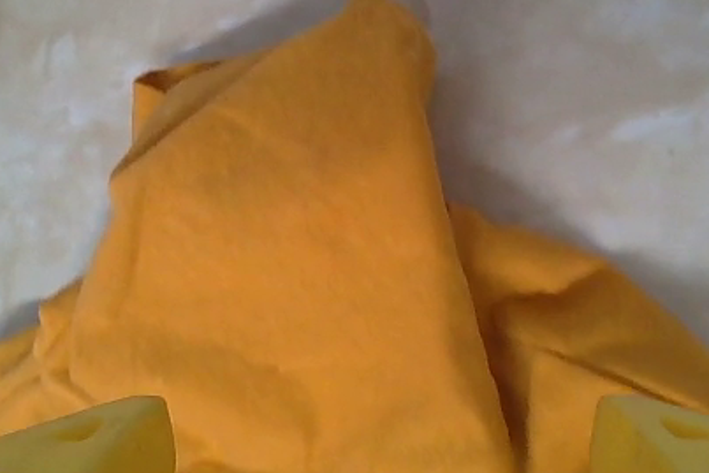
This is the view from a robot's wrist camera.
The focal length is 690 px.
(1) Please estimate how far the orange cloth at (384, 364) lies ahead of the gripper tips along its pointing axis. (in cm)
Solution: 6.2
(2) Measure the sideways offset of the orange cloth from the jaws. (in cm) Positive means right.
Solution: +0.1
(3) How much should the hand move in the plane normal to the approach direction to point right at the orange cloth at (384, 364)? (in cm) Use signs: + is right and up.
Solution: (+0.1, -4.3)
